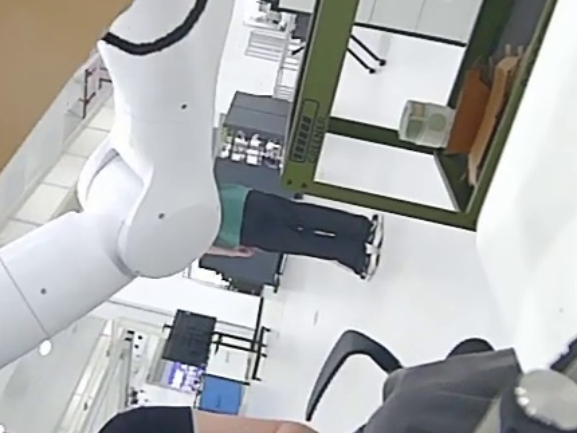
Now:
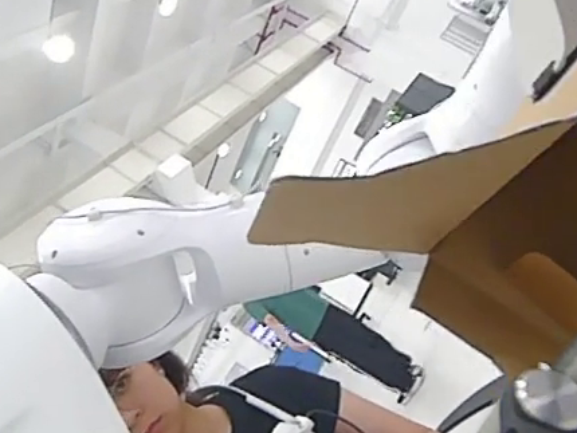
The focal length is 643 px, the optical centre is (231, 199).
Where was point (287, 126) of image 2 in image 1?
hidden
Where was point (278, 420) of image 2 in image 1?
out of view
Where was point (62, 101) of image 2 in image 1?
out of view
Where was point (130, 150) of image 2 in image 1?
out of view
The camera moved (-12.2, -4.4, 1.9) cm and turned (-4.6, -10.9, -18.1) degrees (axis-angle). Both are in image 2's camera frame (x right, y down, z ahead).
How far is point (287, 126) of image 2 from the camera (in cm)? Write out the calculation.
Same point in image 1: hidden, so can't triangulate
Estimated depth ≈ 621.5 cm
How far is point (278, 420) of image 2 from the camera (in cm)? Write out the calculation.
Same point in image 1: out of view, so can't triangulate
Estimated depth ≈ 87.0 cm
